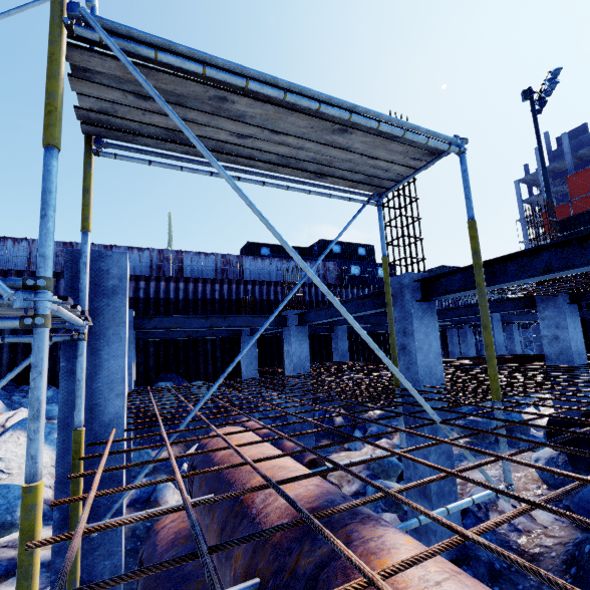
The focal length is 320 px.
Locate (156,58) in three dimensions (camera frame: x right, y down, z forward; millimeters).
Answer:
(-1037, -1763, 2452)

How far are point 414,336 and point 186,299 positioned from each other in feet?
50.0

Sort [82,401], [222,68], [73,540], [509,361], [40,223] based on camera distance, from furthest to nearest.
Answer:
1. [509,361]
2. [82,401]
3. [222,68]
4. [40,223]
5. [73,540]

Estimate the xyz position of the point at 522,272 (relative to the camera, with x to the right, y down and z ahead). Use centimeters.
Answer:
(300, -29, 424)

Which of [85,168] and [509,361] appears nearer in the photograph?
[85,168]

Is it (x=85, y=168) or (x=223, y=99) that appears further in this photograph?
(x=85, y=168)

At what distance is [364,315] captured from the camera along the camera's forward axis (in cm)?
1168

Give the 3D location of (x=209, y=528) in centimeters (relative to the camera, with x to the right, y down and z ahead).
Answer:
(-87, 239, 321)

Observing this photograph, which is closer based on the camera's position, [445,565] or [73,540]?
[73,540]

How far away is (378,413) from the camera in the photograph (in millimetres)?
14116

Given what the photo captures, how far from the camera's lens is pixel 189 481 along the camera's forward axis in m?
4.50

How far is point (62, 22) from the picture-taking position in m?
2.18

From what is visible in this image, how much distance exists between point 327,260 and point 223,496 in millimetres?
24644

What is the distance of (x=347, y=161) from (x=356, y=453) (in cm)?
903

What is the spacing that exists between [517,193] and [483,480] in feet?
221

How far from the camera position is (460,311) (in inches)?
418

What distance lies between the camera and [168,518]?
15.1 feet

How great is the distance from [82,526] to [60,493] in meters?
2.37

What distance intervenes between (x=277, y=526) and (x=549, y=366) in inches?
361

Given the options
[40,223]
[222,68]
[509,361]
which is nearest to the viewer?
[40,223]

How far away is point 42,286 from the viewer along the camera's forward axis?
1862 mm

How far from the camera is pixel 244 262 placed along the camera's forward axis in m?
22.7

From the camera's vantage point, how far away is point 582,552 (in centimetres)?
434
